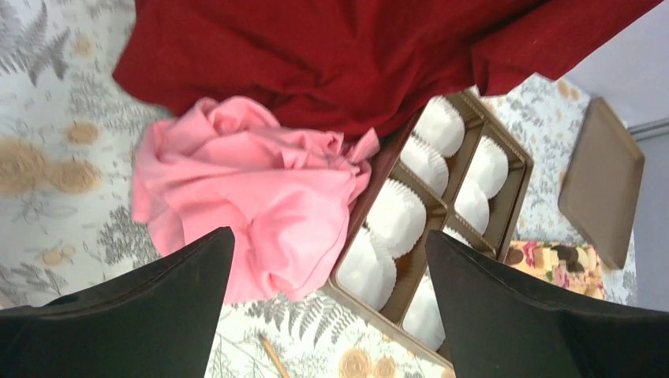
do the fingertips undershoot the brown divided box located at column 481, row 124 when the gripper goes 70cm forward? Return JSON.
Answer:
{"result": false}
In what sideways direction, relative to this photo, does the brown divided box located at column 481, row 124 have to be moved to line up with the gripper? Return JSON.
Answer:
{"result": "left"}
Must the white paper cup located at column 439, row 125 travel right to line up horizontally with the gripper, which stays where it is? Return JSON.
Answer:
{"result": false}
